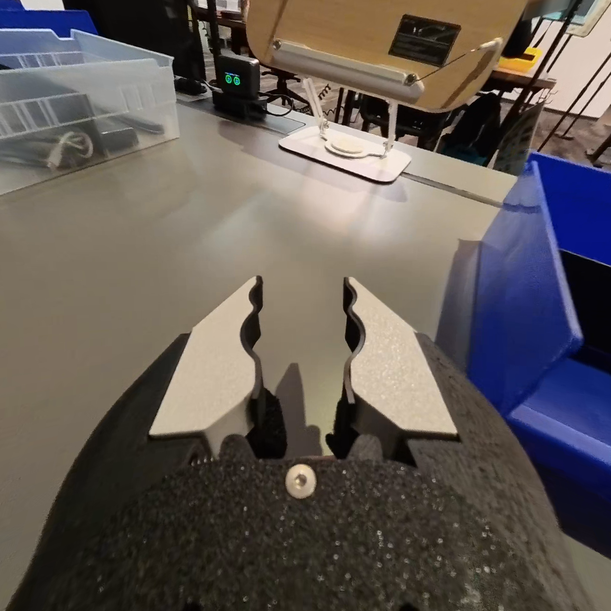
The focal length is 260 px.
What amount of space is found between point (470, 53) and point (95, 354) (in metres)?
0.481

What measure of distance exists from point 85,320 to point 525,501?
0.861 ft

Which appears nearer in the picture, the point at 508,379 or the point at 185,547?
the point at 185,547

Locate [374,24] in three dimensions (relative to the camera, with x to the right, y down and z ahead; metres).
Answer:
(0.086, -0.351, 0.320)

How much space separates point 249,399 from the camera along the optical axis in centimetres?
7.0

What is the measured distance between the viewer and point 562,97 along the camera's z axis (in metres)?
4.217

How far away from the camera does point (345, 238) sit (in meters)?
0.311

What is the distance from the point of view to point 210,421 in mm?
64

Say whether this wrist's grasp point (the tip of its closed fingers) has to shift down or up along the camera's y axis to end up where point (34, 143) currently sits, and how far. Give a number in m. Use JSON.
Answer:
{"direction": "up", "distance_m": 0.166}

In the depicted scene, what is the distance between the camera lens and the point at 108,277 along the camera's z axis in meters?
0.230

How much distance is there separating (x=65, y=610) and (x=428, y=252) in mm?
348

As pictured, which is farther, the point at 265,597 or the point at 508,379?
the point at 508,379

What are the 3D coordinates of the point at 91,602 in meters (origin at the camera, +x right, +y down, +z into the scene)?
(-0.031, 0.043, 0.037)

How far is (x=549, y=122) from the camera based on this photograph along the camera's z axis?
155.57 inches

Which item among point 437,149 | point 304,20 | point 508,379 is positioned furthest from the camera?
point 437,149

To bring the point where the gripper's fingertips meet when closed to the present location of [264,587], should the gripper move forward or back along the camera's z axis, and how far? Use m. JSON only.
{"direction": "back", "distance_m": 0.114}

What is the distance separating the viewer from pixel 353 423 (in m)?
0.075

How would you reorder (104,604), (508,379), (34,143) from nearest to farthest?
(104,604) < (508,379) < (34,143)

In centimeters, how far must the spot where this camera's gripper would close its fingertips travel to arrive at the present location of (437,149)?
242.7

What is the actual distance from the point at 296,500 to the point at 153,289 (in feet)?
0.749

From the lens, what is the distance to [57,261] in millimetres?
234

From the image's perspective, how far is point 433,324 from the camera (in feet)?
0.782

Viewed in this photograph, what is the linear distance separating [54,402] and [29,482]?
1.71 inches

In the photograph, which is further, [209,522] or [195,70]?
[195,70]

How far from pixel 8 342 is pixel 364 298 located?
247 mm

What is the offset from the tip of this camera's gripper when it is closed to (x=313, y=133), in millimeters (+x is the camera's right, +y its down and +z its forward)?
(17, -338, 374)

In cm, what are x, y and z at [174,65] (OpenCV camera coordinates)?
(-73.2, -133.8, 143.0)
